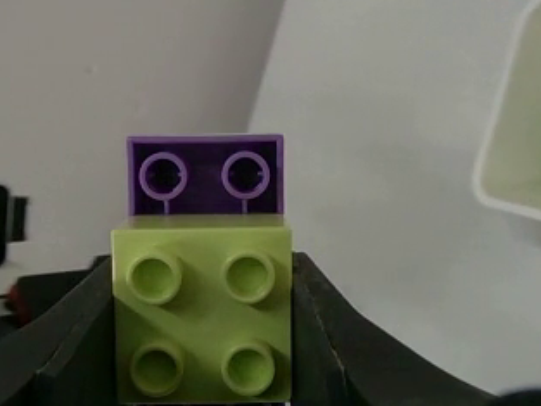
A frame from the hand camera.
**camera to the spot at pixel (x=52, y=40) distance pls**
About 70.0 cm.

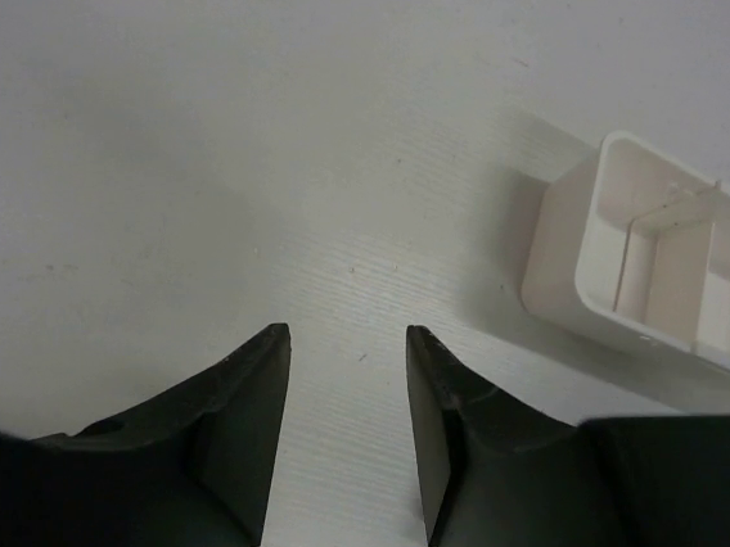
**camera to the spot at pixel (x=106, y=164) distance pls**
About 23.3 cm.

